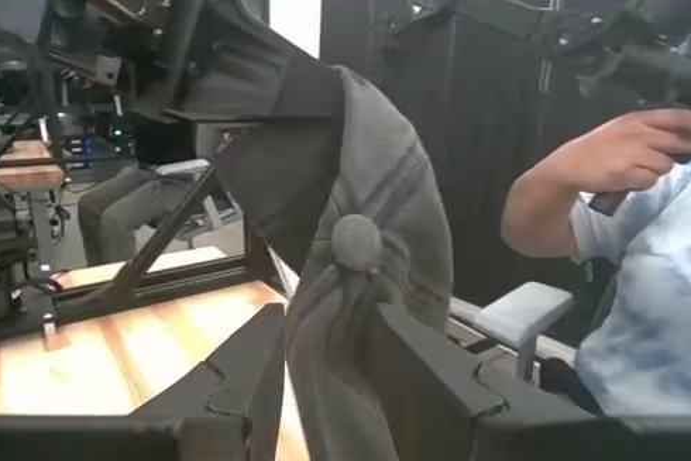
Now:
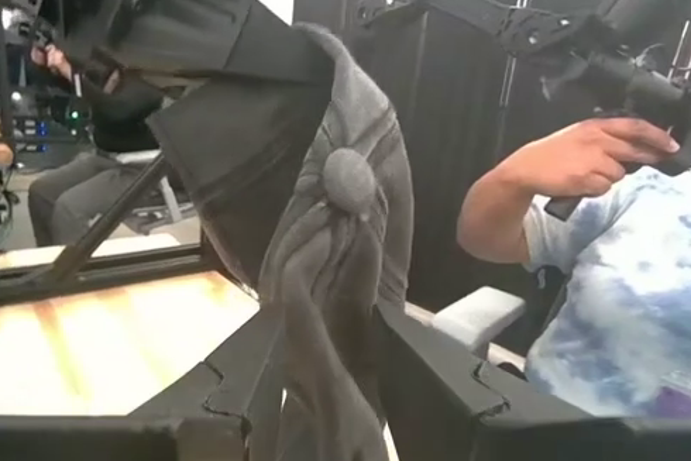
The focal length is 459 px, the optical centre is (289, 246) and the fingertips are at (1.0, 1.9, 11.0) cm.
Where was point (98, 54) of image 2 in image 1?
[166, 114]
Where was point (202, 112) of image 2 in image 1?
[256, 152]
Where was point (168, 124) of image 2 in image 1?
[227, 165]
